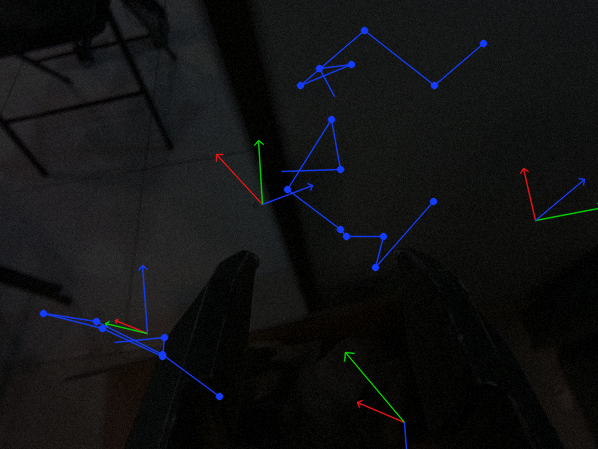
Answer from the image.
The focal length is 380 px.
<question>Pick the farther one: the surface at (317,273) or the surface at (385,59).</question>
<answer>the surface at (317,273)</answer>
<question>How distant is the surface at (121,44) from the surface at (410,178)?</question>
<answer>roughly 82.7 cm</answer>
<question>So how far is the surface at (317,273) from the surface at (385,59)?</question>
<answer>roughly 33.0 cm</answer>
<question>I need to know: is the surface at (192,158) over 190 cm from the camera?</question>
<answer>no</answer>
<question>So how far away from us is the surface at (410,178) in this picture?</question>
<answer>roughly 34.8 cm</answer>
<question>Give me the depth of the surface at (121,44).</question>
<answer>roughly 87.8 cm</answer>
